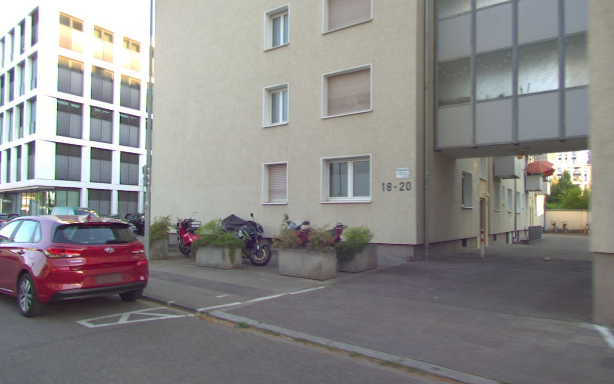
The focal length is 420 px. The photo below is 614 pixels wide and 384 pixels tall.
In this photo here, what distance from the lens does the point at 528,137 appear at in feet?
39.1

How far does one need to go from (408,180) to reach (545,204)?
3778 centimetres

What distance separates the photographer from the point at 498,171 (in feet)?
70.2

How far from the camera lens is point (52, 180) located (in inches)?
1244

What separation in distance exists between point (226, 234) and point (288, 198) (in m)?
4.10

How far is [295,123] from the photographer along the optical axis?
14.4 metres

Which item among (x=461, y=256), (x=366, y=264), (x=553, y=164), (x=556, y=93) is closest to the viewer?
(x=366, y=264)

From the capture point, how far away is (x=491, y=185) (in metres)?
20.9

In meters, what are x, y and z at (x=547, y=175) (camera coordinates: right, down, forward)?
(18.69, -1.22, 33.45)

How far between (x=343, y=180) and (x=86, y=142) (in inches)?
1118

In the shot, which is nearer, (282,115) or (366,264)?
(366,264)

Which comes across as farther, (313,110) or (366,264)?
(313,110)

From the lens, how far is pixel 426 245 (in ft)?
40.5

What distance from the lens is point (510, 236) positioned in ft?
85.4

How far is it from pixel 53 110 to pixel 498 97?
32202 millimetres

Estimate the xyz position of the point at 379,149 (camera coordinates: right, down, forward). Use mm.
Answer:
(2167, -1249, 12647)

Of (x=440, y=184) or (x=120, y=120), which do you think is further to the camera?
(x=120, y=120)

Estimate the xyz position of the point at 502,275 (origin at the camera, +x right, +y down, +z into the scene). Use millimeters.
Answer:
(4065, 1687, 8865)

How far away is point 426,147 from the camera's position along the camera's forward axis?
491 inches

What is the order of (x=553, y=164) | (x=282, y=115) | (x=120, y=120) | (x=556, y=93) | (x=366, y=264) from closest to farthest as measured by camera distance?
(x=366, y=264) → (x=556, y=93) → (x=282, y=115) → (x=553, y=164) → (x=120, y=120)

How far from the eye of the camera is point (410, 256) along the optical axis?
38.7 feet

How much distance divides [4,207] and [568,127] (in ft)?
136

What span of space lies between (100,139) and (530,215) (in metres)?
35.8
